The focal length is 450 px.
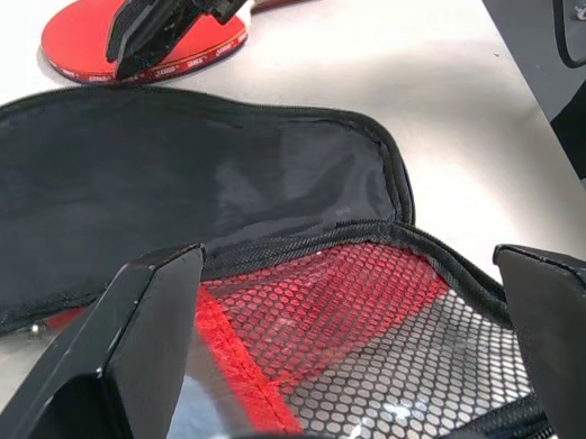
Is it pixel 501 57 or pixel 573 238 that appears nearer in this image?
pixel 573 238

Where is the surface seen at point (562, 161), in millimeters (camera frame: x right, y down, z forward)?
(174, -38, 275)

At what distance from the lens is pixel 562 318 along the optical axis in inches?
2.93

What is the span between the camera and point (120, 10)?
29.0 cm

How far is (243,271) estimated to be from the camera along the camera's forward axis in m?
0.203

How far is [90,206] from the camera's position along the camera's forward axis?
0.246 metres

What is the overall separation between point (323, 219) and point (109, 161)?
0.446 ft

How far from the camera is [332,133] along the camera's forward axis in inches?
10.88

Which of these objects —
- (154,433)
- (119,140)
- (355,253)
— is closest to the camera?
(154,433)

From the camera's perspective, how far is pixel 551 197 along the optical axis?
0.838 ft

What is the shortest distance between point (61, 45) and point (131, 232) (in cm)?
22.7

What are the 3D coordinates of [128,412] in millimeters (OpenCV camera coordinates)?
(-23, 27, 63)

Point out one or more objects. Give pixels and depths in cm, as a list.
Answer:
- table tennis paddle (83,45): 36.5 cm

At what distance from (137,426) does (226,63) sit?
1.092 ft

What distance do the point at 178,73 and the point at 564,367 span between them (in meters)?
0.324

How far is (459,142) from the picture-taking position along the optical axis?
288mm

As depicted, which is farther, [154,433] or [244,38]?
[244,38]

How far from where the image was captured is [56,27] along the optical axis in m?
0.388
